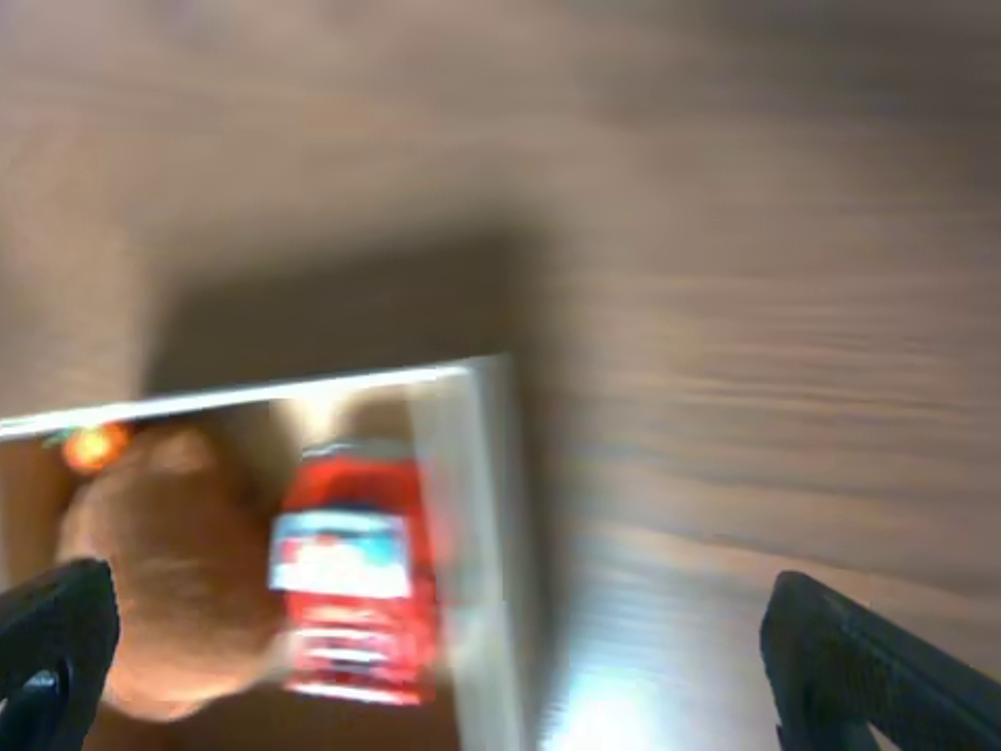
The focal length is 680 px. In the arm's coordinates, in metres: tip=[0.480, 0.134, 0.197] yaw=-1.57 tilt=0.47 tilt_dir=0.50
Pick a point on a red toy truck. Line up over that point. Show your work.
Red toy truck: at (349, 566)
Going straight down, the gripper lands at: (543, 446)
Gap right in the image ≈ -0.062 m
Gap up in the image ≈ -0.037 m
Image right, in the arm's axes = (cos(yaw), sin(yaw)) = (cos(-1.57), sin(-1.57)) = (0.001, -1.000)
Image up, in the arm's axes = (-sin(yaw), cos(yaw)) = (1.000, 0.001)
Move = gap right × image right + gap up × image up = -0.062 × (0.001, -1.000) + (-0.037) × (1.000, 0.001) = (-0.037, 0.062) m
New position = tip + move = (0.480, 0.134) + (-0.037, 0.062) = (0.443, 0.196) m
Length of the move = √((-0.037)² + 0.062²) = 0.072 m
Already lined up (within 0.02 m)? 0.072 ≥ 0.02, so no
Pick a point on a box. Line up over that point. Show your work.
Box: at (443, 403)
Going straight down, the gripper lands at: (543, 446)
Gap right in the image ≈ -0.043 m
Gap up in the image ≈ 0.018 m
Image right, in the arm's axes = (cos(yaw), sin(yaw)) = (cos(-1.57), sin(-1.57)) = (0.001, -1.000)
Image up, in the arm's axes = (-sin(yaw), cos(yaw)) = (1.000, 0.001)
Move = gap right × image right + gap up × image up = -0.043 × (0.001, -1.000) + 0.018 × (1.000, 0.001) = (0.018, 0.043) m
New position = tip + move = (0.480, 0.134) + (0.018, 0.043) = (0.498, 0.177) m
Length of the move = √(0.018² + 0.043²) = 0.047 m
Already lined up (within 0.02 m)? 0.047 ≥ 0.02, so no
